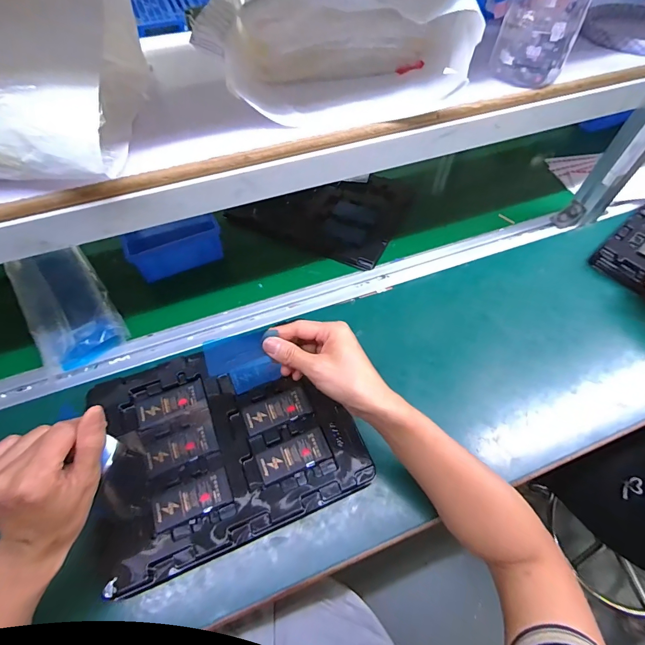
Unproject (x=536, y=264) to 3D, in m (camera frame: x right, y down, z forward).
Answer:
(0.337, -0.092, 0.589)

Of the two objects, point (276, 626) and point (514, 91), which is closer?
point (514, 91)

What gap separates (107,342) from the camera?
488 millimetres

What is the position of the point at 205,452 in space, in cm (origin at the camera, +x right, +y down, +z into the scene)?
(-12.6, 14.2, 40.6)

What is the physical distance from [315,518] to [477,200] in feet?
2.835

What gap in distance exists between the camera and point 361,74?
43.2 centimetres

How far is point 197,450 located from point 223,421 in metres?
0.040

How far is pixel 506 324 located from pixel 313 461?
0.338 metres

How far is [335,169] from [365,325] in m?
0.212

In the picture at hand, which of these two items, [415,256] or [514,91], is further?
[415,256]

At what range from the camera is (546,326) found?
0.529m

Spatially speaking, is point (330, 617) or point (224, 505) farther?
point (330, 617)

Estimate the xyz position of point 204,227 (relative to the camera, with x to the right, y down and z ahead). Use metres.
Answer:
(-0.172, -0.138, 0.542)

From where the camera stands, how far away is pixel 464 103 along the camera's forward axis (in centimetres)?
40.9

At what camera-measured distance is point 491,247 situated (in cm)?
60.5

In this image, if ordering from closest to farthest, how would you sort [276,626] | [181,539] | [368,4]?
[368,4] < [181,539] < [276,626]

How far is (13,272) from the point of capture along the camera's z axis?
552 mm

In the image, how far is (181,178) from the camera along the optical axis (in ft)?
1.175

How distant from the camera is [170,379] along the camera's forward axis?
44.8 cm

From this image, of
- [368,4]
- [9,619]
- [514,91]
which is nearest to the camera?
[9,619]

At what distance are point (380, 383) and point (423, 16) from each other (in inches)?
13.29

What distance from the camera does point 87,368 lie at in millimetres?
487

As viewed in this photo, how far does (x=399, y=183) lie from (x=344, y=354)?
43.7cm
